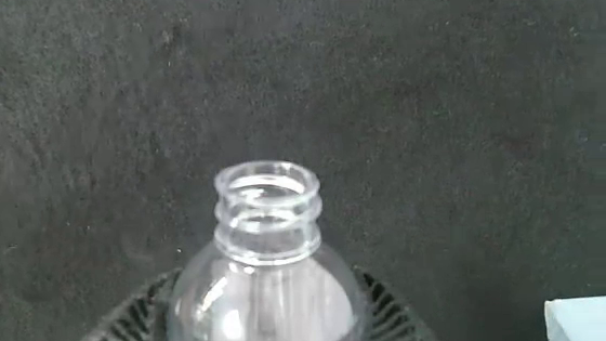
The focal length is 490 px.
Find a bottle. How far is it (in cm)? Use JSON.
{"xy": [265, 312], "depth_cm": 10.4}
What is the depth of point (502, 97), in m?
0.207
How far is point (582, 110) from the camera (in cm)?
20.6
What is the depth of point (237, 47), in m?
0.207
